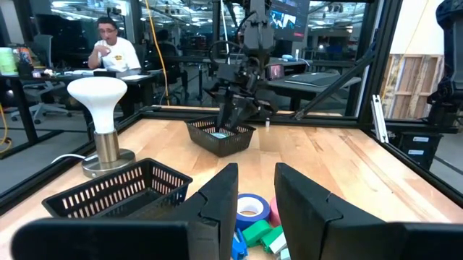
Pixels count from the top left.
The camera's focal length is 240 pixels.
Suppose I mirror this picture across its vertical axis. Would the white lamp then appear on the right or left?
right

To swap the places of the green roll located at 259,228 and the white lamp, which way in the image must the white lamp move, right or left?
right

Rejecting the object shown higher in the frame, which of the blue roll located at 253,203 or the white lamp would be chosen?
the blue roll

